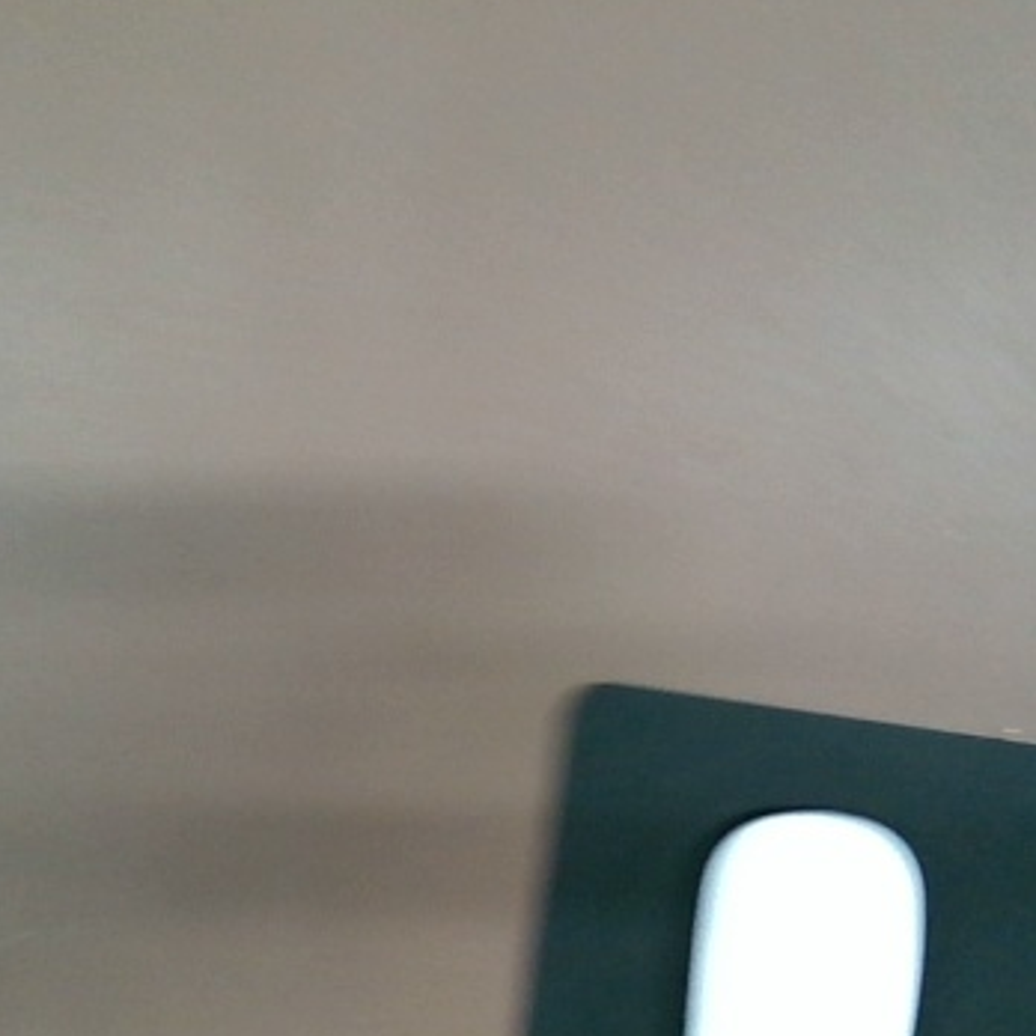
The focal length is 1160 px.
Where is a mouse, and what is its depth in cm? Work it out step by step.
Pixel: (802, 1001)
Edges: (686, 992), (917, 1013)
Size in pixels = sqrt((917 - 686)^2 + (1013 - 992)^2) = 232 px
True size: about 6.4 cm
Distance = focal length * true size / size in pixels = 1160 * 6.4 / 232 = 32.0 cm
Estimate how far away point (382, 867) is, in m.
0.33
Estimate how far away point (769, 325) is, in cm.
29.2
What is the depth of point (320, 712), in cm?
31.7
